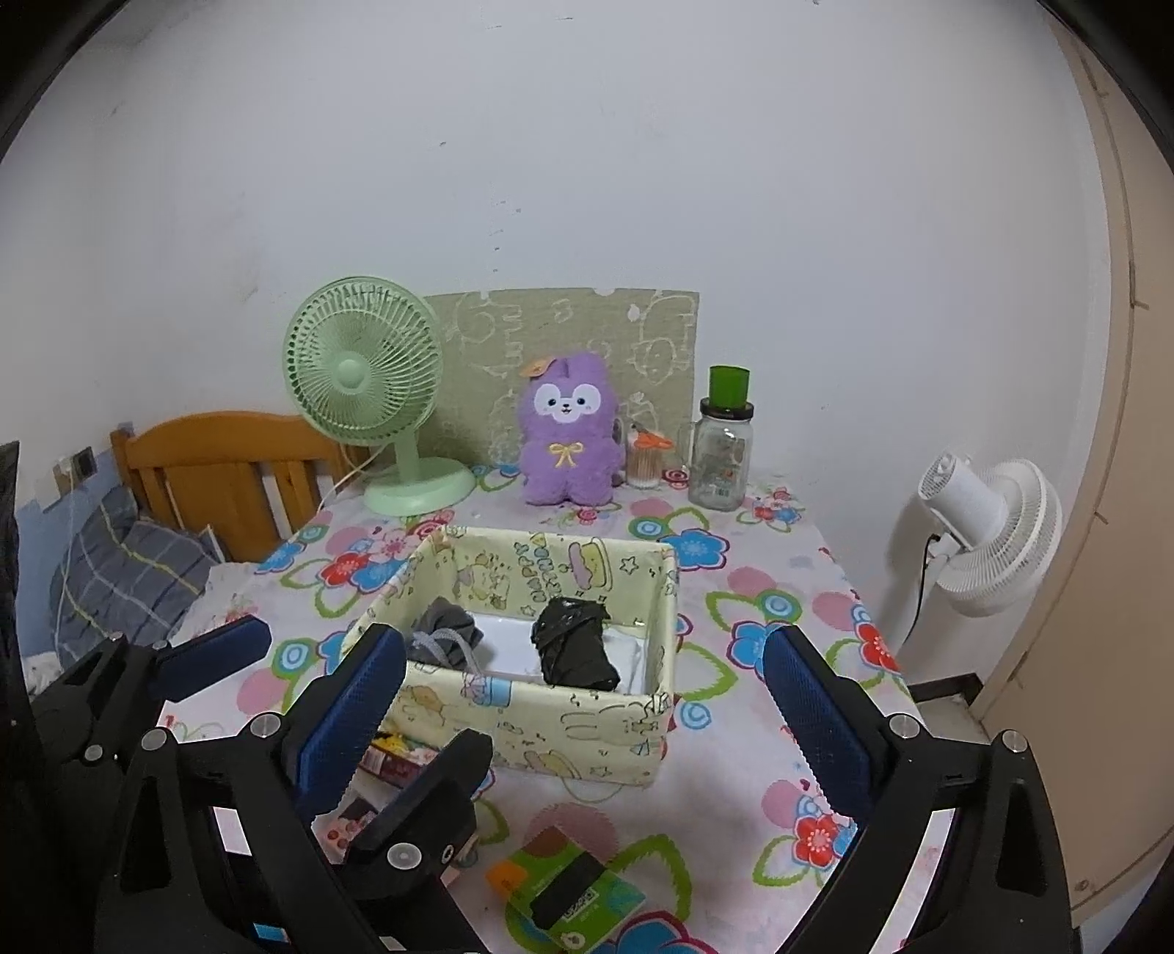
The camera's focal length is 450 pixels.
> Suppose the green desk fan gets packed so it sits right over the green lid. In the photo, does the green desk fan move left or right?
right
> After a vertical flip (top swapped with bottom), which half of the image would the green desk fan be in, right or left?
left
